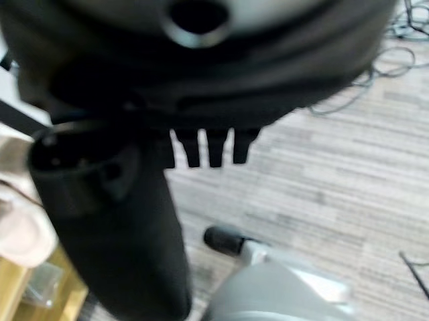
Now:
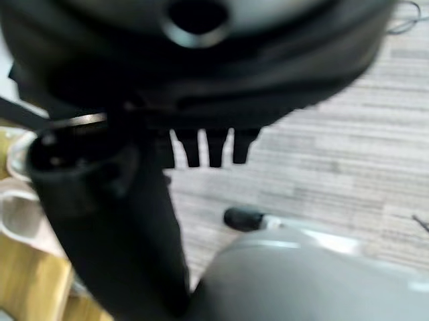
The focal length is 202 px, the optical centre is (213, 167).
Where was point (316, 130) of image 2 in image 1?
[305, 158]
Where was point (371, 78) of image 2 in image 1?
[362, 115]
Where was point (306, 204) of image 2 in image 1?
[288, 232]
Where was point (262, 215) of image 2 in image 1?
[243, 238]
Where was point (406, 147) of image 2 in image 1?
[390, 187]
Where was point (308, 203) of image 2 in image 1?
[290, 231]
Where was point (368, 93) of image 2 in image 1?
[358, 130]
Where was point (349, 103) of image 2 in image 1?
[340, 136]
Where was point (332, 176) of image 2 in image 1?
[317, 206]
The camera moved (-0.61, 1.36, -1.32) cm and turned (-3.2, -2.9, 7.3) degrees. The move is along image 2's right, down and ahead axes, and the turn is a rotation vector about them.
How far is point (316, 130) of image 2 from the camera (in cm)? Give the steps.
Match in image 1: (305, 158)
Lens distortion: small
Corrected for the turn = (305, 158) rotated by (3.2, 2.9, -7.3) degrees = (316, 134)
Shift in y = 134 − 130 = 4 px, too small to triangulate
Depth ≈ 57.9 cm
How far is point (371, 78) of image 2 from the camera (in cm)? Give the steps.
Match in image 1: (362, 115)
Lens distortion: small
Corrected for the turn = (362, 115) rotated by (3.2, 2.9, -7.3) degrees = (372, 80)
Shift in y = 80 − 78 = 2 px, too small to triangulate
Depth ≈ 56.9 cm
